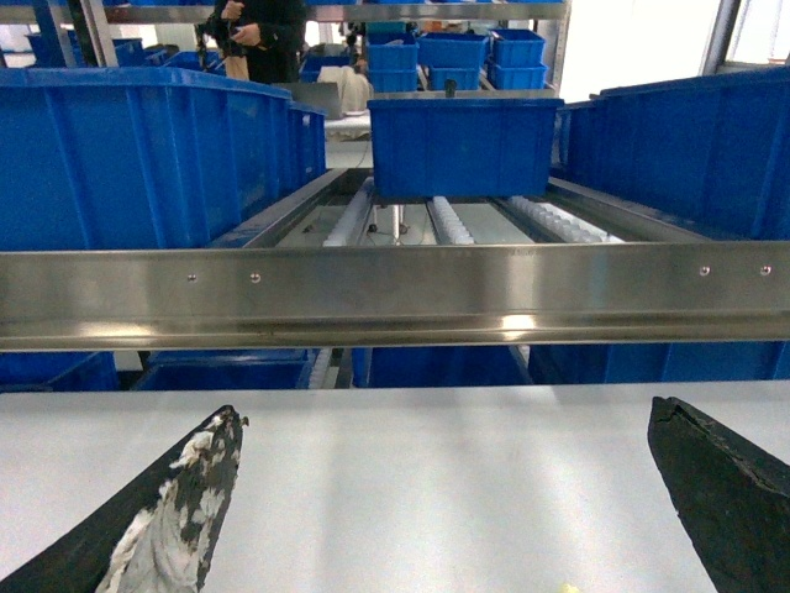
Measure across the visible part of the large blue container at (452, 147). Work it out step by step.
Physical size ≈ 31.9 cm
Opposite edges: (373, 148), (551, 146)
Size in pixels = √((551 − 373)² + (148 − 146)²) = 178 px
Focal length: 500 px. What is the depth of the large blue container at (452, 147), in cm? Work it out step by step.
Depth = focal length × physical size ÷ size in pixels = 500 × 31.9 ÷ 178 = 89.6 cm
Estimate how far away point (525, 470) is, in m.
0.447
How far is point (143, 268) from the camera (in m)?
0.432
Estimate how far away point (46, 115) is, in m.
0.400
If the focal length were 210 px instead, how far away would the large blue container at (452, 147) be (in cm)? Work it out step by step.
Depth = focal length × physical size ÷ size in pixels = 210 × 31.9 ÷ 178 = 37.6 cm
